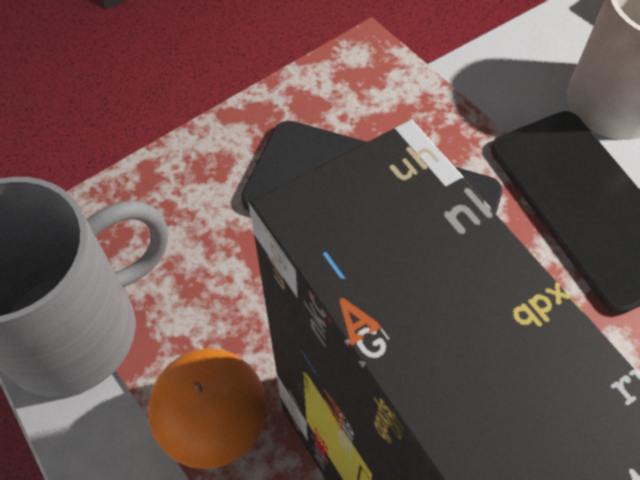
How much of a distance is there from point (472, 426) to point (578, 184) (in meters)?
0.324

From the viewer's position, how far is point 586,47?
48.1 cm

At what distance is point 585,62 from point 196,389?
13.17 inches

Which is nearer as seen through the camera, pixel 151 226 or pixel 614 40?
pixel 151 226

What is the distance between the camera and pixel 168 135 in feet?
1.639

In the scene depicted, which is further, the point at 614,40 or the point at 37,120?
the point at 37,120

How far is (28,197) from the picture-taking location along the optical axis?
1.204ft

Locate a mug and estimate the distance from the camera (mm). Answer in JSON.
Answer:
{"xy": [86, 301], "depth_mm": 349}

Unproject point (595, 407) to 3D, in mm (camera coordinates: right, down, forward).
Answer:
(71, 43, 185)

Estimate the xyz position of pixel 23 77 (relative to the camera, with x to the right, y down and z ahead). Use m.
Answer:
(-0.564, -0.309, 1.357)

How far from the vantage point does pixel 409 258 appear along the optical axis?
8.17 inches

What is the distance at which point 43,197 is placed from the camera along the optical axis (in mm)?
365

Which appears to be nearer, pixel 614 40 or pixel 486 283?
pixel 486 283

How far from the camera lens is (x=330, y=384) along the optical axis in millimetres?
242

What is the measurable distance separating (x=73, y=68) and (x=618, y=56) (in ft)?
3.782

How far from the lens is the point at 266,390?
0.406m

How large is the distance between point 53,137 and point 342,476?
111.9 cm

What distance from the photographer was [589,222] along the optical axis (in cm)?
45.2
